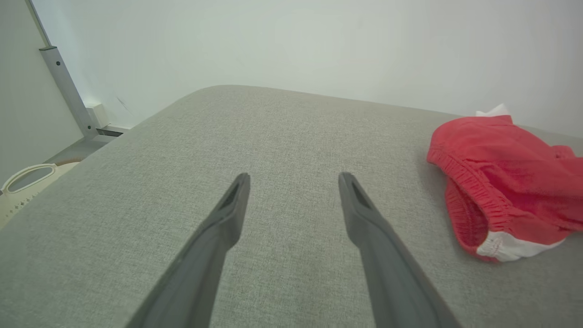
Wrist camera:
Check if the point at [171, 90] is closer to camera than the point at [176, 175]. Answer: no
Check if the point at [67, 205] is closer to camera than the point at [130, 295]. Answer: no
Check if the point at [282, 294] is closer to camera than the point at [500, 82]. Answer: yes
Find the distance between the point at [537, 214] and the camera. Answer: I'd say 0.179 m.
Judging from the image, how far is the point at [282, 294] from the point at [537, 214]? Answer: Roughly 0.227 m in a straight line.
